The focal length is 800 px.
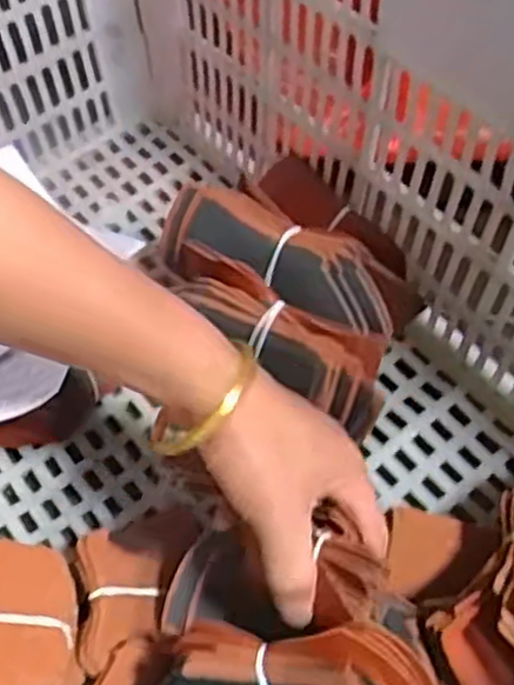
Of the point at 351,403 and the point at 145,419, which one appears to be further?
the point at 145,419

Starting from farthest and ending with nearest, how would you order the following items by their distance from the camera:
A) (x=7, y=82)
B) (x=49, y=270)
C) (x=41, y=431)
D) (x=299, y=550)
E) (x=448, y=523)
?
(x=7, y=82) → (x=41, y=431) → (x=448, y=523) → (x=299, y=550) → (x=49, y=270)

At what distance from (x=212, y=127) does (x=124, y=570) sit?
370mm

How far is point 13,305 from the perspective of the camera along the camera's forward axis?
0.324 meters

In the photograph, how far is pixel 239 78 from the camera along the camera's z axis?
1.910 ft

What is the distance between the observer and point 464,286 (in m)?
0.501

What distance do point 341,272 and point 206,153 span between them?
0.202m

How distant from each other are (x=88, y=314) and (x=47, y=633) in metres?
0.179

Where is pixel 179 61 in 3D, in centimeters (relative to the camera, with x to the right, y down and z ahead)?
(-6.1, -21.9, 61.9)

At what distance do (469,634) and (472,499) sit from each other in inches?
5.28

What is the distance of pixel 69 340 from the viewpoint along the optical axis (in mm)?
337

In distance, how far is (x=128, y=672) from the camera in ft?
1.381

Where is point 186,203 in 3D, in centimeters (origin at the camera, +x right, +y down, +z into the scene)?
(-4.7, -9.3, 53.2)

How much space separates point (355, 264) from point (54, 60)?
0.942 ft

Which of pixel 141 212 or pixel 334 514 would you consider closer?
pixel 334 514

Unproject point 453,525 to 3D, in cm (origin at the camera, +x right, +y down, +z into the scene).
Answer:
(10.9, 10.2, 46.4)

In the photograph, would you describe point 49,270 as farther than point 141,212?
No

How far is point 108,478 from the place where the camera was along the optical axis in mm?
515

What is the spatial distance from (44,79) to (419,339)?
0.342 meters

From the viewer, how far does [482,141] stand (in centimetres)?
43.8

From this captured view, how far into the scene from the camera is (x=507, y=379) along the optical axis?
1.730 ft

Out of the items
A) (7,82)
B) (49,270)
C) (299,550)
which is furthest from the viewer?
(7,82)

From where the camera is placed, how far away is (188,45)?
0.604 m
